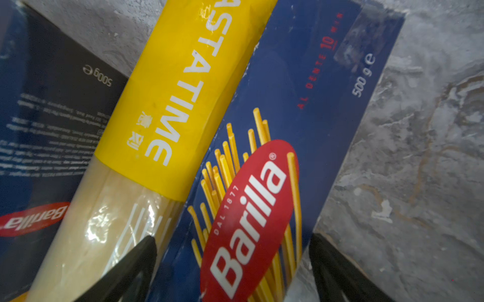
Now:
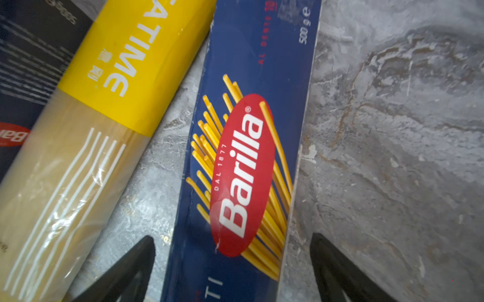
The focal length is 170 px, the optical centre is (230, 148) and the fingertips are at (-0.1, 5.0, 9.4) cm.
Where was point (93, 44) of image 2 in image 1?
[130, 107]
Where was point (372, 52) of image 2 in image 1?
[450, 83]
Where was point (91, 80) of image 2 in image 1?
[131, 149]
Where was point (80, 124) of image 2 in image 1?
[122, 199]
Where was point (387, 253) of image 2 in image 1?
out of view
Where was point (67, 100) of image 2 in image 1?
[107, 171]
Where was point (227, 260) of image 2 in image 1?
out of view
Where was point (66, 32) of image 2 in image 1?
[102, 95]
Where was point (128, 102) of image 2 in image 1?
[172, 171]
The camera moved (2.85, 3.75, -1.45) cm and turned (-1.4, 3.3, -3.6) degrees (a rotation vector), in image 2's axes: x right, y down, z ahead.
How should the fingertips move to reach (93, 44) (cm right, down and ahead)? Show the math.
Same point in image 1: (130, 107)
Lens distortion: small
Without the rotation = (130, 107) rotated by (1.4, -3.3, 3.6) degrees = (119, 94)
Disparity in y = 94 - 44 = 50 px
Pixels from centre = 94 - 148 = -54 px
Depth = (focal length * move down - pixels from centre * move ahead) / disparity = (170 * 3.75 - (-54) * (-1.45)) / 50 = (637.5 - 78.3) / 50 = 559.2 / 50 = 11.2 cm
Right of the camera ≈ -9.1 cm
Down from the camera ≈ -6.5 cm
Offset = (right, down, depth) - fingertips = (-9.1, -6.5, 11.2) - (-0.1, 5.0, 9.4) = (-9.0, -11.5, 1.8) cm
Would closing now pinch that exact spot? no
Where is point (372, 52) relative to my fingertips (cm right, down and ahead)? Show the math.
Same point in image 1: (450, 83)
Lens distortion: small
Without the rotation = (450, 83) rotated by (1.4, -3.3, 3.6) degrees = (431, 96)
Disparity in x = 431 - 372 = 59 px
Pixels from centre = 431 - 230 = 201 px
Depth = (focal length * move right - pixels from centre * move ahead) / disparity = (170 * 2.85 - 201 * (-1.45)) / 59 = (484.5 - (-291.45)) / 59 = 775.95 / 59 = 13.2 cm
Right of the camera ≈ 11.2 cm
Down from the camera ≈ -7.1 cm
Offset = (right, down, depth) - fingertips = (11.2, -7.1, 13.2) - (-0.1, 5.0, 9.4) = (11.3, -12.1, 3.8) cm
Would closing now pinch that exact spot? no
